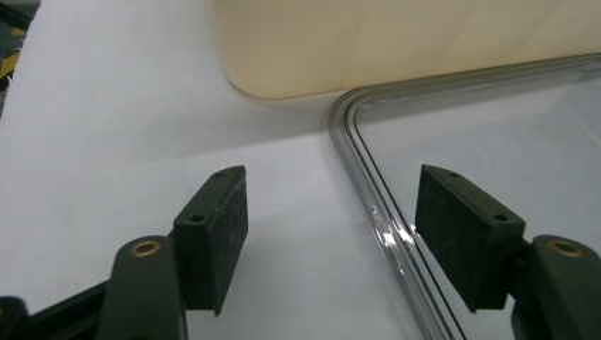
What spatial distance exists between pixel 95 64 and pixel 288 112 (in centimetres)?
11.3

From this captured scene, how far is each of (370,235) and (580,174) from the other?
0.112 metres

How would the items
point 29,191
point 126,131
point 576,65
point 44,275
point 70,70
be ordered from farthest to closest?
point 576,65 → point 70,70 → point 126,131 → point 29,191 → point 44,275

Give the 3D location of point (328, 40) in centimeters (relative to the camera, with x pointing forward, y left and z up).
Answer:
(13.0, -1.2, 5.5)

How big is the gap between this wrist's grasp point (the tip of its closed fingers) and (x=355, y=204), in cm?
2.2

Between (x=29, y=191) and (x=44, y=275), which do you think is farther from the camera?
(x=29, y=191)

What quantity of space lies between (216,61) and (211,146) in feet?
0.206

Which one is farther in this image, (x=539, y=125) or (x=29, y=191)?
(x=539, y=125)

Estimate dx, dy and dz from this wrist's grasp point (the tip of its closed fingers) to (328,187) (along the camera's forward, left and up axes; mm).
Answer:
(20, -2, 0)

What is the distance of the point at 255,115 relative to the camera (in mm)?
155

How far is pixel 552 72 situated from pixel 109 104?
0.259 meters

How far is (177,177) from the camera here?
13.2 centimetres

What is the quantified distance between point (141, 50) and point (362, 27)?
13.0 cm

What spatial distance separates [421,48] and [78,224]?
0.559 feet

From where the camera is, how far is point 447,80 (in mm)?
175

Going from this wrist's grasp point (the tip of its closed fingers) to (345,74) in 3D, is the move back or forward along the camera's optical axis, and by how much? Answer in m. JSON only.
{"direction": "forward", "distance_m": 0.036}

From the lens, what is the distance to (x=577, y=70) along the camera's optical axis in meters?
0.195

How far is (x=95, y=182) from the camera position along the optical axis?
12.9 cm

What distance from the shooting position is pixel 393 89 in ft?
0.546

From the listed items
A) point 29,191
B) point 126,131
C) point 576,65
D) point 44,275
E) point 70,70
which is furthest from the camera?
point 576,65

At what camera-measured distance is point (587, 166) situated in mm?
150

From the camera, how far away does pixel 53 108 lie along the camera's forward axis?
0.148 m

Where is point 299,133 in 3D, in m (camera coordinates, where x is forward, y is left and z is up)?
(0.150, 0.000, 0.018)

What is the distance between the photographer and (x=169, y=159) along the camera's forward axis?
5.41 inches

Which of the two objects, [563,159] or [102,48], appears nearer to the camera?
[563,159]

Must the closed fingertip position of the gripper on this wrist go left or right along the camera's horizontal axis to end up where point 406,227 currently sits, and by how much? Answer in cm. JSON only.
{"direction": "right", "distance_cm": 3.0}

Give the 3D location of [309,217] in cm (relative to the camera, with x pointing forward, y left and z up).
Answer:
(12.6, -0.4, -1.9)
